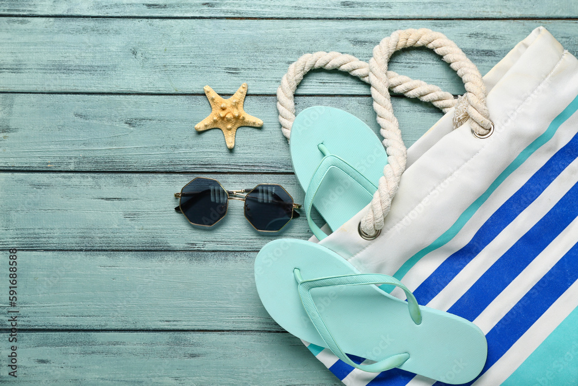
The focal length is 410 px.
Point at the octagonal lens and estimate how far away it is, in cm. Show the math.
Position in the image: (203, 201)
Edge pixels: (189, 182), (218, 221)
Size in the image = √((218 − 189)² + (221 − 182)²) = 49 px
True size ≈ 5.5 cm
Distance from the camera = focal length × true size ÷ size in the image = 410 × 5.5 ÷ 49 = 46.0 cm
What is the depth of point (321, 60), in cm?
46.9
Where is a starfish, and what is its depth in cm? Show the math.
Position in the image: (228, 114)
Edge pixels: (211, 112), (262, 121)
Size in the image = √((262 − 211)² + (121 − 112)²) = 52 px
True size ≈ 5.9 cm
Distance from the camera = focal length × true size ÷ size in the image = 410 × 5.9 ÷ 52 = 46.5 cm
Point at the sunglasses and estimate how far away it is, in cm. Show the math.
Position in the image: (256, 203)
Edge pixels: (174, 195), (299, 207)
Size in the image = √((299 − 174)² + (207 − 195)²) = 126 px
True size ≈ 14.2 cm
Distance from the camera = focal length × true size ÷ size in the image = 410 × 14.2 ÷ 126 = 46.2 cm
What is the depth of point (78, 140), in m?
0.487
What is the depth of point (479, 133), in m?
0.409
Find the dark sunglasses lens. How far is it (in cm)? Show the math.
Position in the image: (269, 207)
Edge pixels: (245, 205), (292, 209)
Size in the image = √((292 − 245)² + (209 − 205)²) = 47 px
True size ≈ 5.4 cm
Distance from the camera = focal length × true size ÷ size in the image = 410 × 5.4 ÷ 47 = 47.1 cm
